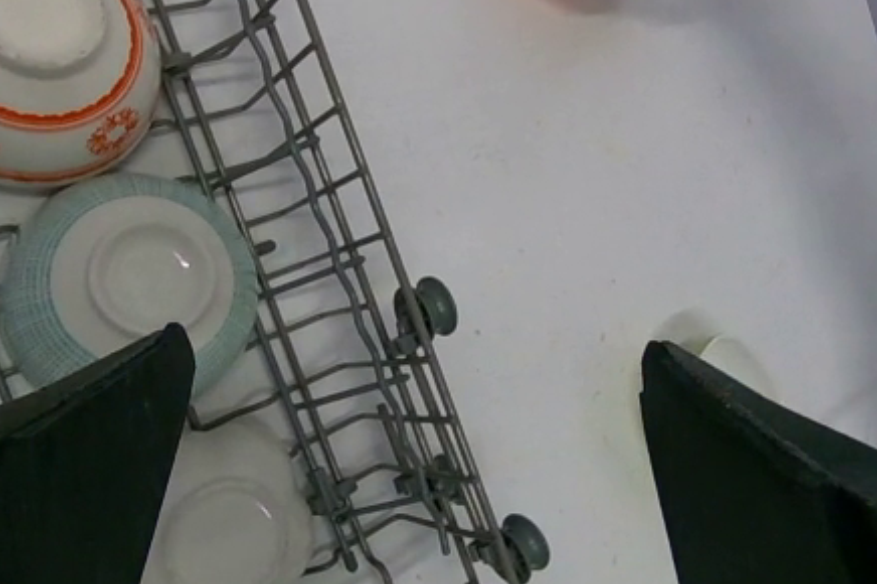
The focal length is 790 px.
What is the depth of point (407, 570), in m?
0.430
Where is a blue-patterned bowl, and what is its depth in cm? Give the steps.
Pixel: (129, 254)
Endpoints: (0, 274), (256, 290)
Apparent size = √((256 - 0)² + (290 - 274)²) = 256 px
True size ≈ 10.3 cm
Depth = focal length · true size / apparent size = 790 · 10.3 / 256 = 31.8 cm
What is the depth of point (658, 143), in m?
0.600
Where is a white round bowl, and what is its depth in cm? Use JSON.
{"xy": [17, 63], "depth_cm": 29.3}
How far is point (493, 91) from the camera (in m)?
0.517
